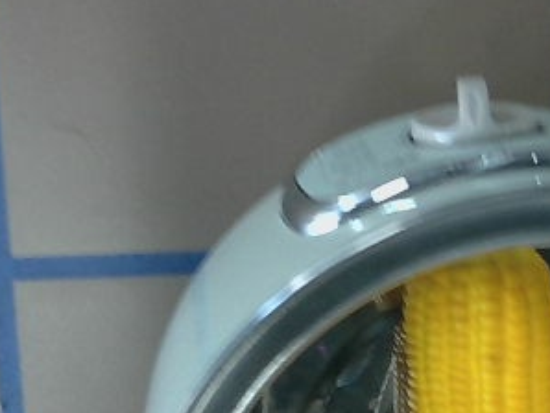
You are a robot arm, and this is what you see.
Give the depth of the point at <196, 111> relative to the camera. Roughly is fine.
Answer: 13 inches or so.
Is the point at <176, 48> more distant from the camera than 20 inches?
Answer: No.
What's the depth of the point at <10, 340> in this frame? Roughly is fine.
Answer: Somewhere near 14 inches.
In terms of distance from the camera, does the point at <242, 329> exceed the point at <43, 264>?
Answer: No.
Depth of the point at <438, 139> from the viewer? Roughly is fine.
Answer: 10 inches.
Tell me how far it is between the point at <176, 406> and the point at <242, 329>. Roughly is fine.
Answer: I'd say 1 inch.
